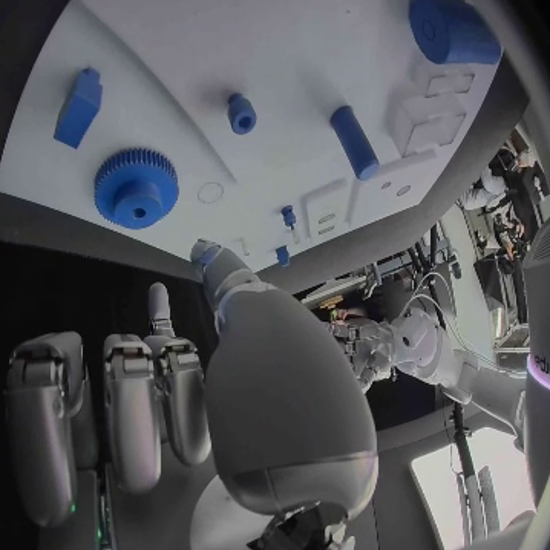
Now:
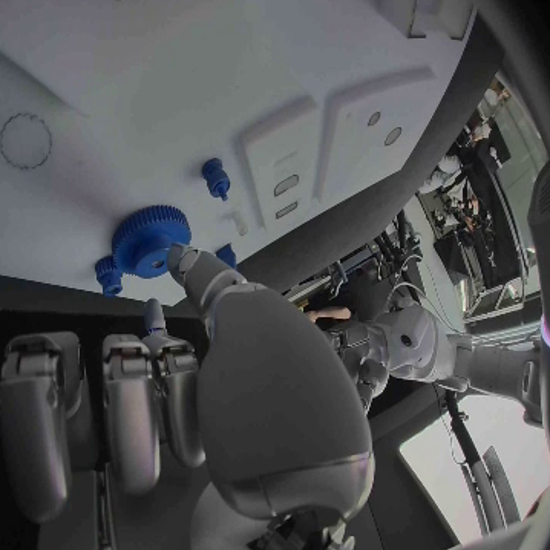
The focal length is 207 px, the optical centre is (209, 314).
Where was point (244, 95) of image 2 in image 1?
[309, 182]
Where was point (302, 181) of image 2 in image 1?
[337, 216]
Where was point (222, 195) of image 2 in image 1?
[291, 225]
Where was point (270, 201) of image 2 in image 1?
[316, 225]
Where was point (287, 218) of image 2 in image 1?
[326, 234]
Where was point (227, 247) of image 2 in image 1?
[283, 248]
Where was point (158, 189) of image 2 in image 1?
[258, 217]
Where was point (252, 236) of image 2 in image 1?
[302, 243]
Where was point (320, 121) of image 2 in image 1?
[350, 188]
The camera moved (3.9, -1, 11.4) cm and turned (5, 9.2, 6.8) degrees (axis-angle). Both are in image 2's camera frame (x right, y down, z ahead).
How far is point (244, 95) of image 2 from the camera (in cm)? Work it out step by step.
Same point in image 1: (309, 182)
Lens distortion: too large to triangulate
Depth by eye ≈ 7.9 cm
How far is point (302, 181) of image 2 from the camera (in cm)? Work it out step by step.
Same point in image 1: (337, 216)
Lens distortion: too large to triangulate
Depth by eye ≈ 15.1 cm
